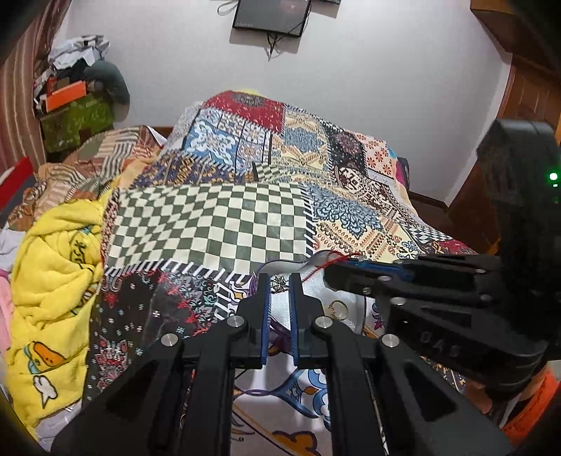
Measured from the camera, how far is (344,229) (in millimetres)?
249

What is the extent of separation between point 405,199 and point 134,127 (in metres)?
1.101

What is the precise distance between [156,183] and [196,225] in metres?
0.213

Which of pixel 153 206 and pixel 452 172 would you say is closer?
pixel 153 206

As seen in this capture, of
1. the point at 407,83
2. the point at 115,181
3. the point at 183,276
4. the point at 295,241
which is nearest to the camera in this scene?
the point at 183,276

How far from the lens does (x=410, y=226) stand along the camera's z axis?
0.378 metres

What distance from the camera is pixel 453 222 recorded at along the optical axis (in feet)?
5.325

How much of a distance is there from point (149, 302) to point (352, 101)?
1498 mm

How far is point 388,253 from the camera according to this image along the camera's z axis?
0.242m

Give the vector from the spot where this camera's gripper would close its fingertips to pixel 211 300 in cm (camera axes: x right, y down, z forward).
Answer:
(-6.0, 2.9, 4.1)

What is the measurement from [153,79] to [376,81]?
1.469m

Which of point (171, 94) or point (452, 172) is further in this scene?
point (452, 172)

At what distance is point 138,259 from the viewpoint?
0.181 metres

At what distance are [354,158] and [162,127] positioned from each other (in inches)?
28.67

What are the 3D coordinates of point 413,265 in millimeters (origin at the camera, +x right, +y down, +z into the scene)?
(93, 28, 130)

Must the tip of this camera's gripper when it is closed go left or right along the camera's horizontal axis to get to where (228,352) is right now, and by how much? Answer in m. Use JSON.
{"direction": "left", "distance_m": 0.018}

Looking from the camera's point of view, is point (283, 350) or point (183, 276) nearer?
point (283, 350)

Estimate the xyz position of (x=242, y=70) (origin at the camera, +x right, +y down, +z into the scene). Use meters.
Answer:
(-0.234, -0.946, 1.047)

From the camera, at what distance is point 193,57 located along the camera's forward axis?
3.062ft

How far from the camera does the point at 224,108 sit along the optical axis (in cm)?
51.6

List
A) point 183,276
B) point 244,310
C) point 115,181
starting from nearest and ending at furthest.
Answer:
1. point 244,310
2. point 183,276
3. point 115,181

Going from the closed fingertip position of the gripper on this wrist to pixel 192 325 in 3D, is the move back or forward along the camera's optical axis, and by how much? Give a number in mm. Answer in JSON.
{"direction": "forward", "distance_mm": 22}

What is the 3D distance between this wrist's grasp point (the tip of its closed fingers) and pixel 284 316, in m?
0.041

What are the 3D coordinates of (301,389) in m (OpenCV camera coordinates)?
(0.015, 0.124, 0.129)

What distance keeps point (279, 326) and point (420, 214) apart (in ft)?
6.343

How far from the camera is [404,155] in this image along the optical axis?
58.30 inches

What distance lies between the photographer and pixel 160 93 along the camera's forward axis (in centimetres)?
106.3
